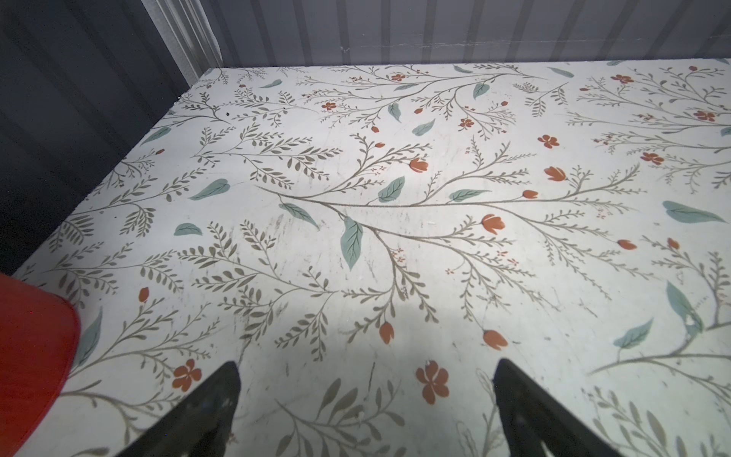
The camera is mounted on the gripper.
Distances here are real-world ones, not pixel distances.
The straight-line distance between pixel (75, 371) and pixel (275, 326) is 109 millimeters.
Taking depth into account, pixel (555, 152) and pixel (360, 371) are 222 millimeters apart.
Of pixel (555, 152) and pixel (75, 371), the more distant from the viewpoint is pixel (555, 152).
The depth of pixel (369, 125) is 254 millimeters.
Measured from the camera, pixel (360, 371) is 132 millimeters away.
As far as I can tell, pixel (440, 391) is 125 millimeters from the camera.
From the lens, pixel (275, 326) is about 147 millimeters away.
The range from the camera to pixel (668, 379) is 122 millimeters.
